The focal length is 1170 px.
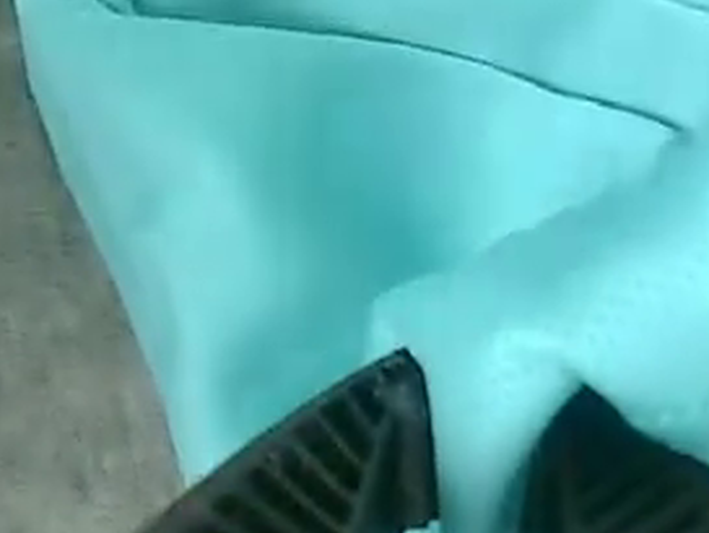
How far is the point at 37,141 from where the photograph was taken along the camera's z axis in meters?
0.198

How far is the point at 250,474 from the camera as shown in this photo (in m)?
0.109

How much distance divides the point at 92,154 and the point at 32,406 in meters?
0.059

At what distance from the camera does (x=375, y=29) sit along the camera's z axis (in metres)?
0.168

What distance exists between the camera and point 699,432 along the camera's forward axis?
114mm

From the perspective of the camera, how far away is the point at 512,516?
123mm

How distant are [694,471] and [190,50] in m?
0.091

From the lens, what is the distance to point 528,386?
11.5cm

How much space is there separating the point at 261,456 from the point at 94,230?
7.5cm

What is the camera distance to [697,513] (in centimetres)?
10.2

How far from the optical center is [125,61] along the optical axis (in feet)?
0.534

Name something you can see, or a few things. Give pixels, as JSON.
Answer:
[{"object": "teal shirt", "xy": [380, 55]}]

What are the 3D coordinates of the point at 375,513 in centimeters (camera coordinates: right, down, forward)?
(0.2, 2.2, 11.0)

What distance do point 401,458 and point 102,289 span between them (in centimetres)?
9.9

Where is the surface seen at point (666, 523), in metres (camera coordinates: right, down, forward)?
(0.027, 0.023, 0.101)
